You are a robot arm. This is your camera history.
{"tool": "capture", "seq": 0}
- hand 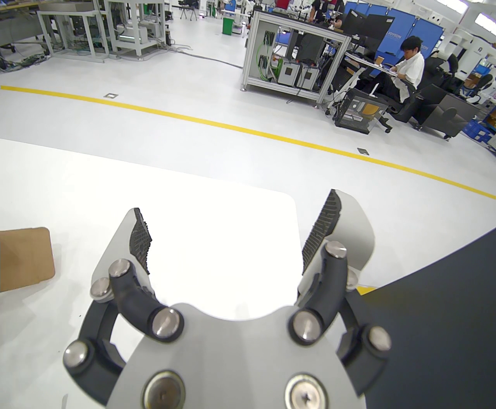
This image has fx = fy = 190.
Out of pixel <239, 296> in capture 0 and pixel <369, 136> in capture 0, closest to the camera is pixel <239, 296> in capture 0.
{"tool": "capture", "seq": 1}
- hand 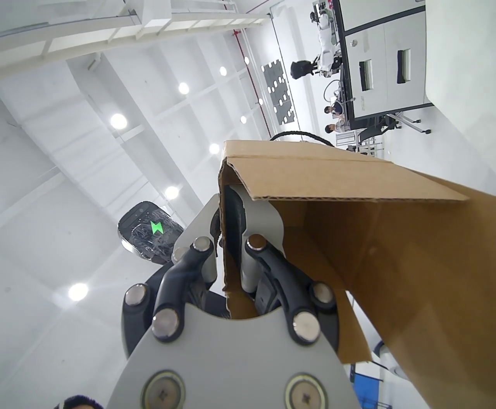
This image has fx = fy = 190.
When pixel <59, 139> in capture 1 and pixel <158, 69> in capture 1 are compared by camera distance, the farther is pixel <158, 69> in capture 1.
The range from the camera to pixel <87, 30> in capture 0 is 2.33 m.
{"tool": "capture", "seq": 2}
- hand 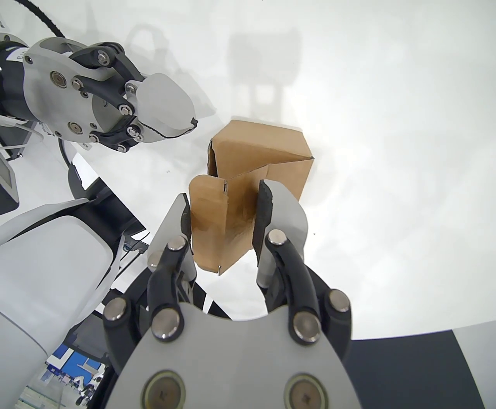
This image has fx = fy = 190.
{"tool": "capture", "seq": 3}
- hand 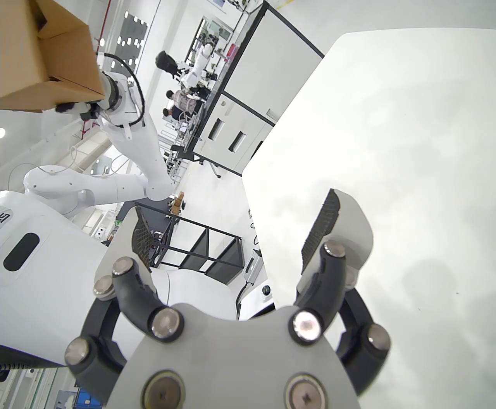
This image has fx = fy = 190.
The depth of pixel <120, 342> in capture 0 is 0.22 m.
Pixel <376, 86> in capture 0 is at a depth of 2.09 m.
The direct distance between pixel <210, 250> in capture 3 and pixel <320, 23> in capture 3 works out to 3.35 m.
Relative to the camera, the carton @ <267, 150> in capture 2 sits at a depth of 0.14 m.
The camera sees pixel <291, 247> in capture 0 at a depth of 0.35 m.
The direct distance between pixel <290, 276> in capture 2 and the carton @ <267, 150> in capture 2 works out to 0.09 m.
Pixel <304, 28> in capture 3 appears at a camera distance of 2.66 m.
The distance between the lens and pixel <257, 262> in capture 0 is 0.32 m.
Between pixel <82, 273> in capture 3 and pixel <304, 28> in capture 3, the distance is 3.70 m.
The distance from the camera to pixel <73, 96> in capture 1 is 2.71 m.
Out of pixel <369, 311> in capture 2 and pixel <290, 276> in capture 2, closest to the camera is pixel <290, 276> in capture 2.
